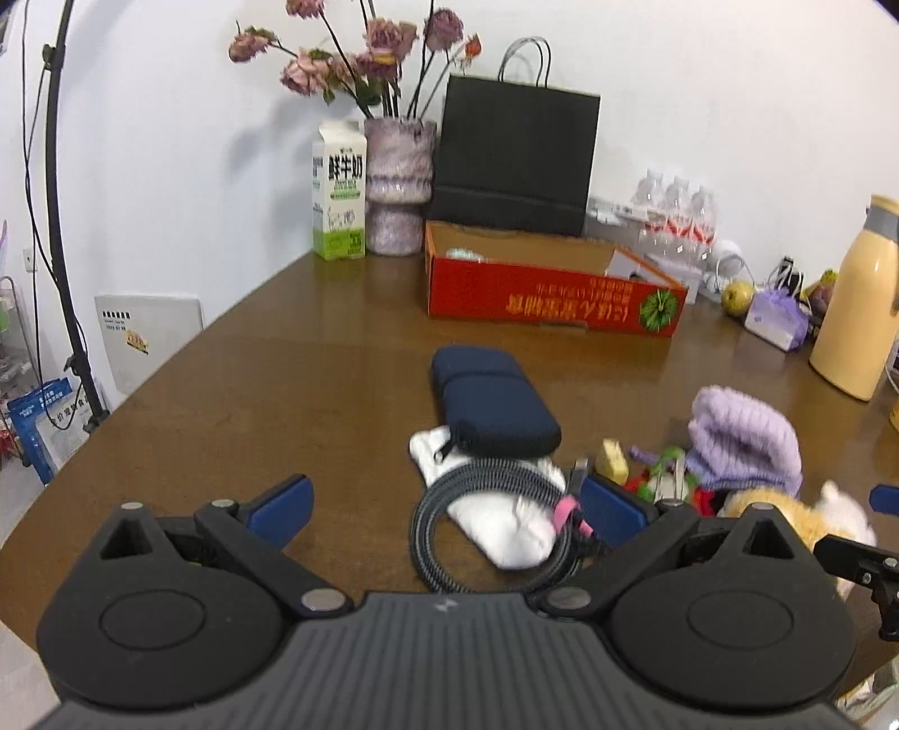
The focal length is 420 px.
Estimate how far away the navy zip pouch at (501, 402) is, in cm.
28.3
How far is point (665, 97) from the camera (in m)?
0.603
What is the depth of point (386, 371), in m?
0.356
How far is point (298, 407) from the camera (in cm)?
30.0
